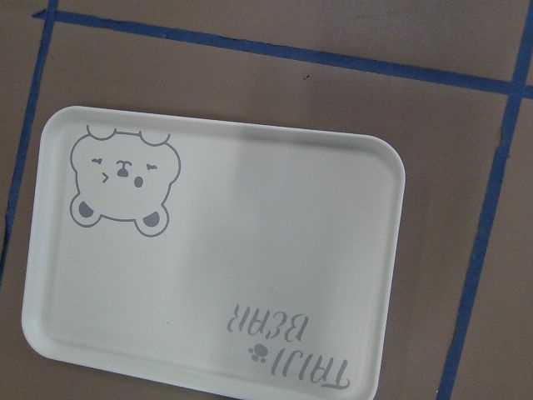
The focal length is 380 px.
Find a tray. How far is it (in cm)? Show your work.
Pixel: (210, 256)
Opposite edges: (31, 237), (391, 276)
Span in pixels = sqrt((391 - 31)**2 + (276 - 237)**2) = 362 px
Real span ~ 30.9 cm
Distance = focal length * real span / span in pixels = 380 * 30.9 / 362 = 32.4 cm
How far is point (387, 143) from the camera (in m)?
0.295
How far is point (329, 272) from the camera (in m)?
0.309
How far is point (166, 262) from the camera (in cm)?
33.0
